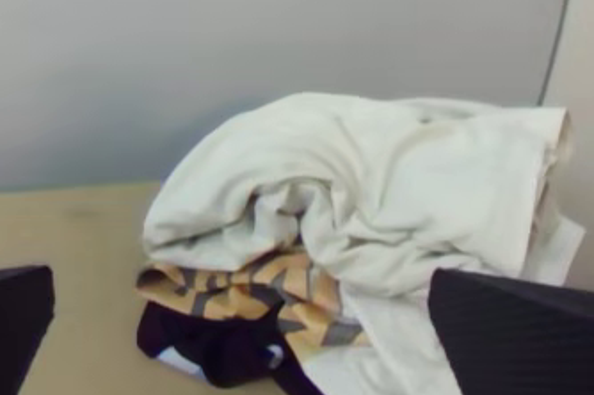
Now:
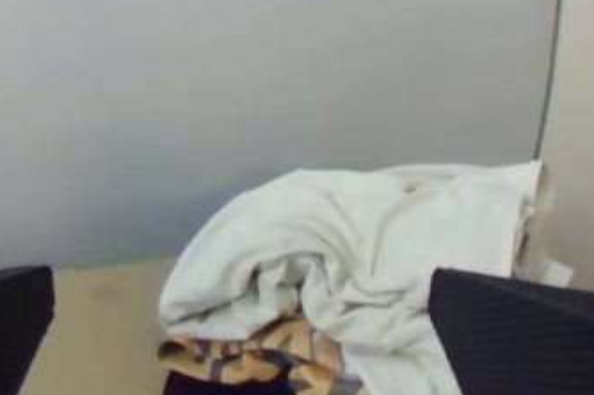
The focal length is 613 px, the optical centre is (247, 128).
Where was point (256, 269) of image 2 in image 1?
[255, 193]
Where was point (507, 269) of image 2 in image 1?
[527, 222]
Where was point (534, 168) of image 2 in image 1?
[557, 114]
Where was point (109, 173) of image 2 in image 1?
[95, 89]
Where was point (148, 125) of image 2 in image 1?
[141, 40]
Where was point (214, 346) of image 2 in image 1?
[199, 276]
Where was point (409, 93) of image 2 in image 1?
[416, 32]
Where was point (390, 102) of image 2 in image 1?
[395, 39]
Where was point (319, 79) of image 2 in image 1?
[324, 7]
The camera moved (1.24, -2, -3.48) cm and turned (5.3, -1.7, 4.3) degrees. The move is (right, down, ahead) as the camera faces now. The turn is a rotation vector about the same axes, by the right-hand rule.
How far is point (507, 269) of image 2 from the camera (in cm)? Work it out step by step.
In image 1: (527, 222)
Lens distortion: too large to triangulate
Depth ~ 31.7 cm
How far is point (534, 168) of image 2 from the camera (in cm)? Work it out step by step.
In image 1: (557, 114)
Lens distortion: too large to triangulate
Depth ~ 37.1 cm
